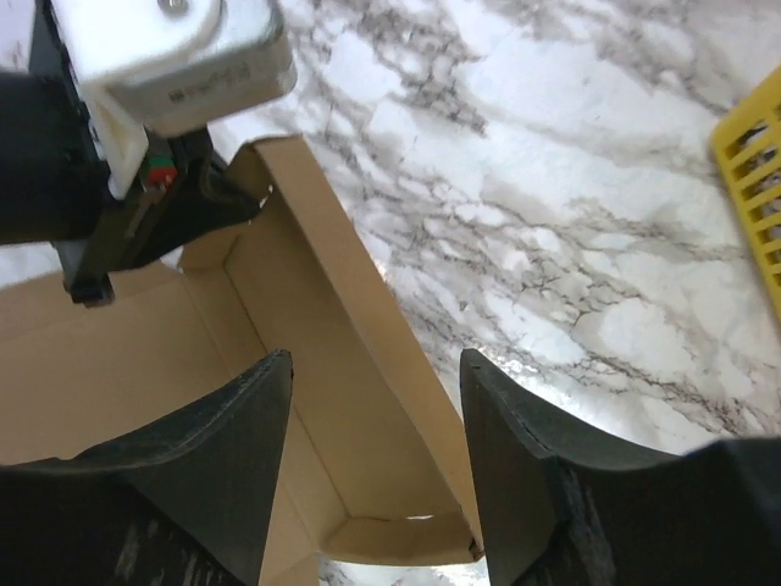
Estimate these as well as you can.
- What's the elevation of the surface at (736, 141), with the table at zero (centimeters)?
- about 3.3 centimetres
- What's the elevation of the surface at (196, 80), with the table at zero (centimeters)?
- about 21.4 centimetres
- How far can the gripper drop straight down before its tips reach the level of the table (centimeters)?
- about 16.7 centimetres
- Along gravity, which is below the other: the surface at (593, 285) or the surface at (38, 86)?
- the surface at (593, 285)
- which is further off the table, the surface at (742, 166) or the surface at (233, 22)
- the surface at (233, 22)
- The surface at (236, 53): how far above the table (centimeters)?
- about 21.9 centimetres
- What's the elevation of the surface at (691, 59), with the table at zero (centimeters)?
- about 0.0 centimetres
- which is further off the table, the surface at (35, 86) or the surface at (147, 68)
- the surface at (147, 68)
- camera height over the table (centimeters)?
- about 31.8 centimetres
